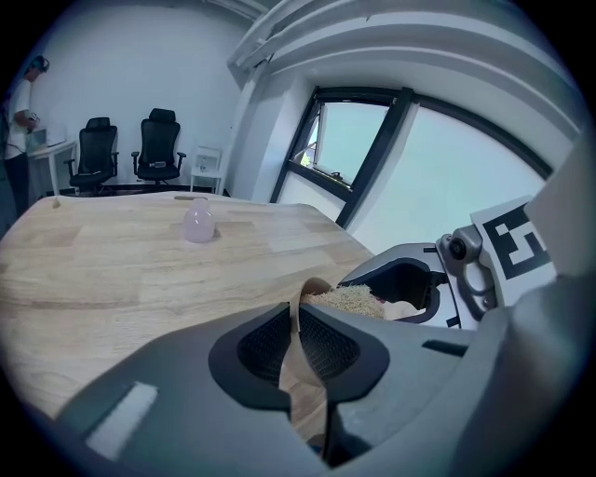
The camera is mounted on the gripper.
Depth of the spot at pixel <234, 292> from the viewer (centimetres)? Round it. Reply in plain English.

The spot at pixel <234, 292> is at a depth of 23cm.

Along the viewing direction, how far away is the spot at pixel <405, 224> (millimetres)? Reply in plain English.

Measured from the camera, the spot at pixel <405, 224> is 778mm away.

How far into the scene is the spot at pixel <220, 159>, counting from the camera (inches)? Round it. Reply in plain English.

Relative to the camera, the spot at pixel <220, 159> sits at a depth of 71in.

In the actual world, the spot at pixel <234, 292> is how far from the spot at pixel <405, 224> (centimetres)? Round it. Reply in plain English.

The spot at pixel <405, 224> lies at a distance from the spot at pixel <234, 292> of about 101cm.

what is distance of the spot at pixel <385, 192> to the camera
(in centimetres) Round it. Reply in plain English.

The depth of the spot at pixel <385, 192> is 86cm.

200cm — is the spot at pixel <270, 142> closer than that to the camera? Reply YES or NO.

YES

